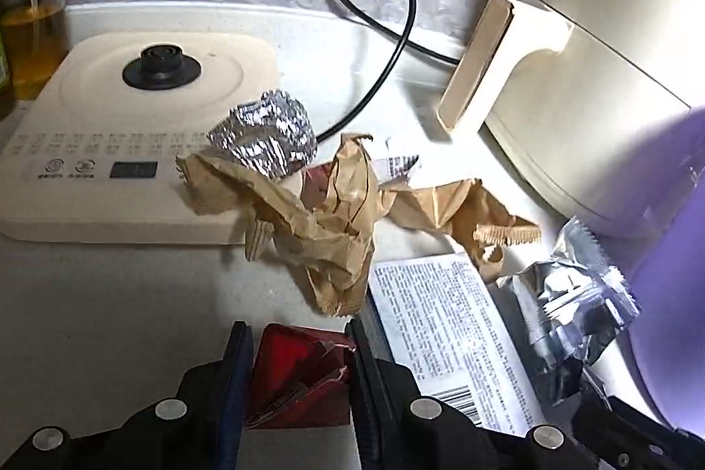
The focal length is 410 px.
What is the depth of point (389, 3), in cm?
33.9
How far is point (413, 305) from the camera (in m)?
0.17
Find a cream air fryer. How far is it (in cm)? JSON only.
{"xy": [550, 86], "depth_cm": 24.8}
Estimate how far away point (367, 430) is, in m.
0.08
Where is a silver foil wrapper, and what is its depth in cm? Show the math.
Location: (267, 134)
Opposite edges: (246, 103), (283, 177)
Apparent span = √((283 − 246)² + (177 − 103)²) = 83 px
Physical span ≈ 3.6 cm
Depth = focal length × physical span ÷ apparent span = 410 × 3.6 ÷ 83 = 17.8 cm
